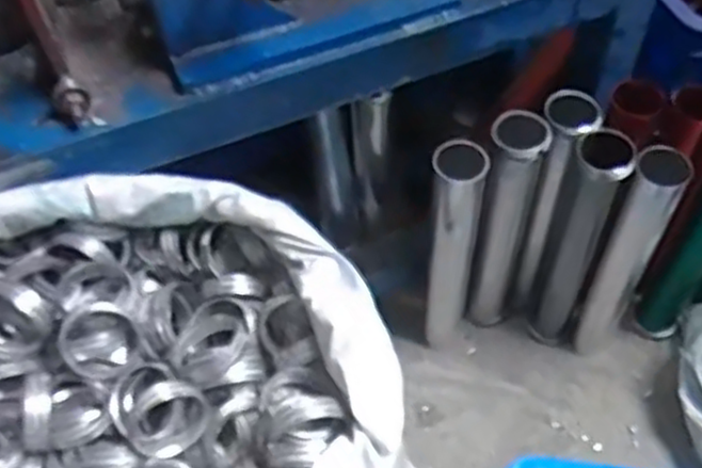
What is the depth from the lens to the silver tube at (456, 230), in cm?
94.5
